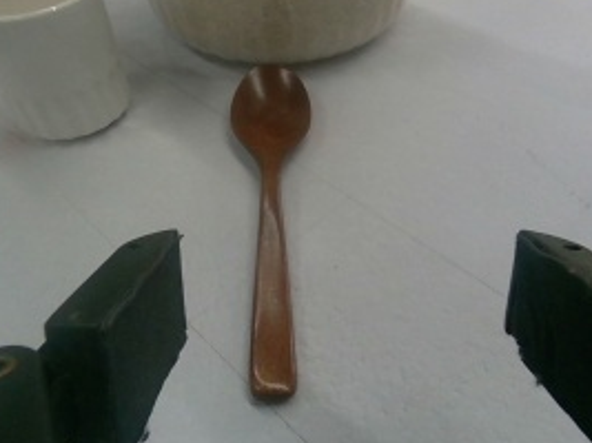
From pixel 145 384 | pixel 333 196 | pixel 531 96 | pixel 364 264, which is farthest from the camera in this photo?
pixel 531 96

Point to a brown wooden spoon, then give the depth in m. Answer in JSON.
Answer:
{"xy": [271, 215], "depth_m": 0.209}

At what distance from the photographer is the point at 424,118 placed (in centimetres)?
26.2

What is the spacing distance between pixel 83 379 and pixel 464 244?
0.559 feet

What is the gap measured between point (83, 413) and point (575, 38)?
35.9cm

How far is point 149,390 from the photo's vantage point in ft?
0.261

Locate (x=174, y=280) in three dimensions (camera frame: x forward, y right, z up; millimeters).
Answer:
(92, -23, -11)

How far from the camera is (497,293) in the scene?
0.187 m

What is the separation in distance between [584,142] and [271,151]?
161mm

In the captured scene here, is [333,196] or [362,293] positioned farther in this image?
[333,196]

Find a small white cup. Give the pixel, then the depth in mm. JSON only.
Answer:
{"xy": [43, 45], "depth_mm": 214}

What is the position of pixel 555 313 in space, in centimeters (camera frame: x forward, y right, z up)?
(8.3, 4.6, -1.6)

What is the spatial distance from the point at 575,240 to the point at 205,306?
0.519ft

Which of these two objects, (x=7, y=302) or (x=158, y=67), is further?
(x=158, y=67)

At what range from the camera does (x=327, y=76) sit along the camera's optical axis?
291 mm

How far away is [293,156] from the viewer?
9.61 inches

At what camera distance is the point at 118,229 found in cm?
21.4

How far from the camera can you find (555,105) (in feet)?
0.877

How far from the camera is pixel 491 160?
0.238m
